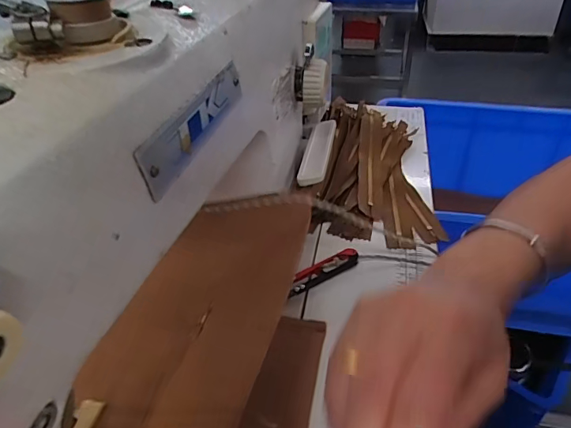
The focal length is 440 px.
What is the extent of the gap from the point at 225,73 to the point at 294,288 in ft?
0.629

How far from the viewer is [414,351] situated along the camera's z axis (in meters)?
0.191

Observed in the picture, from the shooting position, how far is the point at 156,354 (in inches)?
12.06

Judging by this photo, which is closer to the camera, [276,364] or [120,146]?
[120,146]

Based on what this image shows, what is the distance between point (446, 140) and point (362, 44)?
6.684ft

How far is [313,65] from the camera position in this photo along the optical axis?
0.370 meters

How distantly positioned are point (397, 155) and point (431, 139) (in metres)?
0.334

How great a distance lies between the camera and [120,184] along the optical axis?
0.519 feet

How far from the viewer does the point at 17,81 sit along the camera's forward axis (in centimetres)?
15.7

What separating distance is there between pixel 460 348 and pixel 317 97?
0.252 m

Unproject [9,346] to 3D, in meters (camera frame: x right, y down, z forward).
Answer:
(-0.055, 0.026, 0.090)

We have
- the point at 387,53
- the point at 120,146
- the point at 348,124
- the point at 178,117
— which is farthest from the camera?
the point at 387,53

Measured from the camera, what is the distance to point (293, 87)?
38.3 cm

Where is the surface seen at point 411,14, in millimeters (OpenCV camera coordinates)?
(639, -1007, 2186)

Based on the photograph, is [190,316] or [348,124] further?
[348,124]

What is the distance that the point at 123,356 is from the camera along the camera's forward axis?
1.016 feet

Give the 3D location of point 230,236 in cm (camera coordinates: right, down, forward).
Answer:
(-4.3, 1.8, 34.6)

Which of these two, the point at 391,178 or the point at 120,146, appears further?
the point at 391,178

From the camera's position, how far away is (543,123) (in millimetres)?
751

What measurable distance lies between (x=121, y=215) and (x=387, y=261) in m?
0.279

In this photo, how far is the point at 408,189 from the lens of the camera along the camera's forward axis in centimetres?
47.6

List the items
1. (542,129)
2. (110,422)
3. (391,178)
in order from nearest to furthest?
(110,422)
(391,178)
(542,129)
